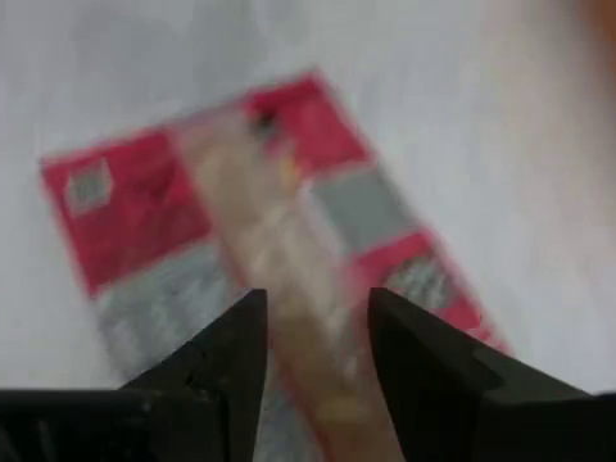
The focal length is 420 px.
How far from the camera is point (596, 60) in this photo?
0.197m

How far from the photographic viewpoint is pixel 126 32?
0.530 feet

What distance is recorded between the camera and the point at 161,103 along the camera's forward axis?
0.499 feet

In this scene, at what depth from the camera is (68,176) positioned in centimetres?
12.6

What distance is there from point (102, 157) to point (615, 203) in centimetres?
18.8

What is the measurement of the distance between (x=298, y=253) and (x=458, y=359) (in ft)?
0.208

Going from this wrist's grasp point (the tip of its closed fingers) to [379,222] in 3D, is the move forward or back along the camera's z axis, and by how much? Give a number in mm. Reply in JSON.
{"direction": "forward", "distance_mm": 26}

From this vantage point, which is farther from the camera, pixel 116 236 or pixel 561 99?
pixel 561 99

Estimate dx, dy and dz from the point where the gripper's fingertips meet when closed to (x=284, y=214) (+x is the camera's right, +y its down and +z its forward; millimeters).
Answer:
(-10, -24, 20)

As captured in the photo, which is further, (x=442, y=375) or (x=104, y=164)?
(x=104, y=164)

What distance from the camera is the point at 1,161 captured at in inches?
5.26

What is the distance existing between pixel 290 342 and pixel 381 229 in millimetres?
47

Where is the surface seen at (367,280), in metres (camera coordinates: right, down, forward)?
(0.017, 0.015, 0.124)

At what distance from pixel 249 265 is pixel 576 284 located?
0.369ft

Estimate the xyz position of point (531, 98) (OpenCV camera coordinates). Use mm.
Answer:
(95, -56, 183)

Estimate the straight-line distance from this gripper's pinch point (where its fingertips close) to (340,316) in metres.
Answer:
0.011

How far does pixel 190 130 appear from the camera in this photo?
14.0cm

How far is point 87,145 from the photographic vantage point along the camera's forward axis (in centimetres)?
14.1

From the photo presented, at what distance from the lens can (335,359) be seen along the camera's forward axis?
0.112m

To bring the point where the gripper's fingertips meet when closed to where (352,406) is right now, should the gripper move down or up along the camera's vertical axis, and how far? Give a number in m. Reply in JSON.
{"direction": "down", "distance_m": 0.027}

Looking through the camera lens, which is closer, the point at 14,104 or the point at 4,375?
the point at 4,375

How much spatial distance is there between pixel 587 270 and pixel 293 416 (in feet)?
0.376

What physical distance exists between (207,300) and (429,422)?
65 mm

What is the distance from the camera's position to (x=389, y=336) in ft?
0.298

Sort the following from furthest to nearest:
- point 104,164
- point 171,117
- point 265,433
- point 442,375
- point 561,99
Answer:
1. point 561,99
2. point 171,117
3. point 104,164
4. point 265,433
5. point 442,375

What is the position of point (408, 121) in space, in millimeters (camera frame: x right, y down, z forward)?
(39, -43, 168)

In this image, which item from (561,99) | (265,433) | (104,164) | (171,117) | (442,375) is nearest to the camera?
(442,375)
